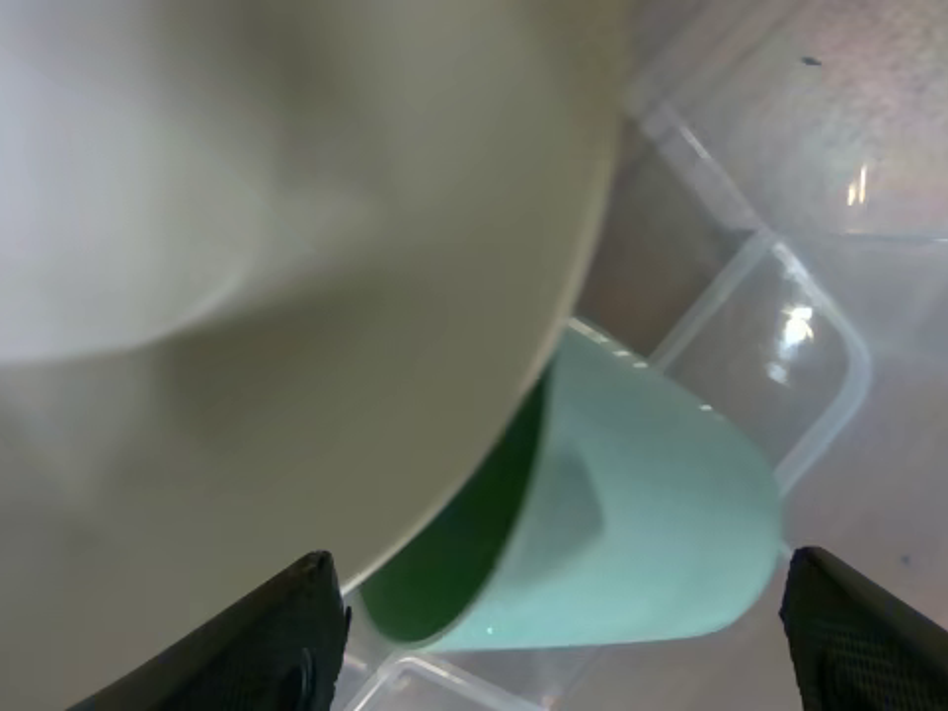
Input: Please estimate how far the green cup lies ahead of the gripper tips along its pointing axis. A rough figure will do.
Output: 2 cm
